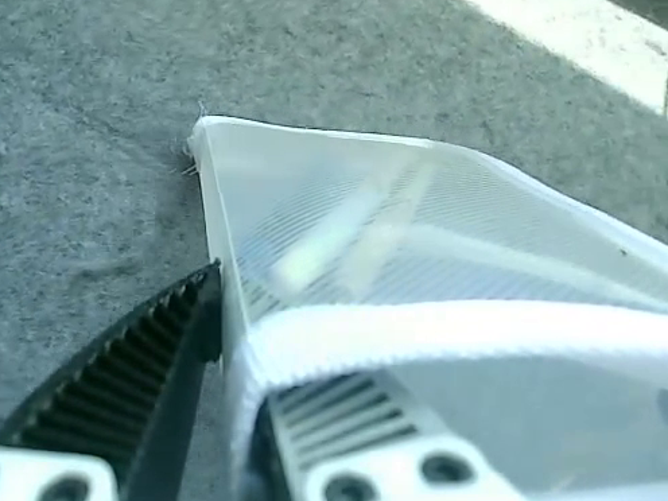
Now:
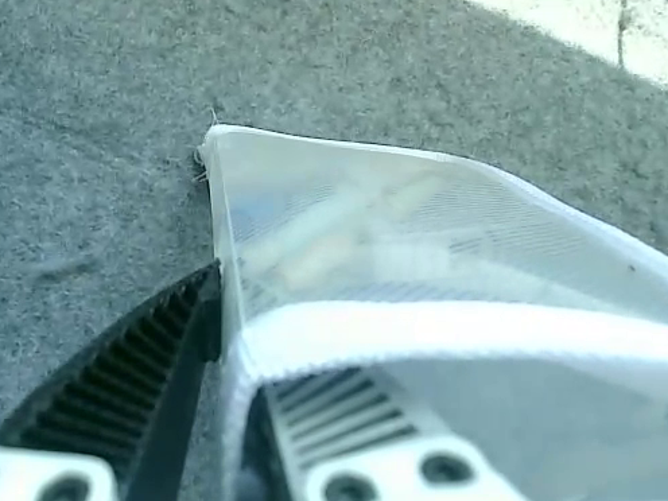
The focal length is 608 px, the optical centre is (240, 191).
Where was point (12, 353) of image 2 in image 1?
[44, 346]
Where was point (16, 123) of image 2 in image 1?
[70, 121]
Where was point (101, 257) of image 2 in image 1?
[140, 261]
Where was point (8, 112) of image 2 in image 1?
[64, 110]
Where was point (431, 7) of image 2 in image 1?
[486, 48]
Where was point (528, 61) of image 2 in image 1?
[577, 111]
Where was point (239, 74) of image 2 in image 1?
[291, 95]
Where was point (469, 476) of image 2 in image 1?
on the gripper
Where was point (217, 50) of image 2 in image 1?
[272, 70]
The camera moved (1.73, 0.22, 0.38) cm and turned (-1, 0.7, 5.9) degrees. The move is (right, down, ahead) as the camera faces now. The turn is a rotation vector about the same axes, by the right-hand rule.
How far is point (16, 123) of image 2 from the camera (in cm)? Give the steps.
Same point in image 1: (70, 121)
Lens distortion: small
With the camera's turn undone = (70, 121) rotated by (1, -0.7, -5.9) degrees = (55, 128)
Disparity in x = 55 - 16 = 39 px
Pixels from centre = 55 - 240 = -185 px
Depth = (focal length * move right - pixels from centre * move ahead) / disparity = (608 * 1.73 - (-185) * 0.38) / 39 = (1051.84 - (-70.3)) / 39 = 1122.14 / 39 = 28.8 cm
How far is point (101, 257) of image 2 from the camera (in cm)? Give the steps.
Same point in image 1: (140, 261)
Lens distortion: small
With the camera's turn undone = (140, 261) rotated by (1, -0.7, -5.9) degrees = (140, 261)
Disparity in x = 140 - 101 = 39 px
Pixels from centre = 140 - 240 = -100 px
Depth = (focal length * move right - pixels from centre * move ahead) / disparity = (608 * 1.73 - (-100) * 0.38) / 39 = (1051.84 - (-38)) / 39 = 1089.84 / 39 = 27.9 cm
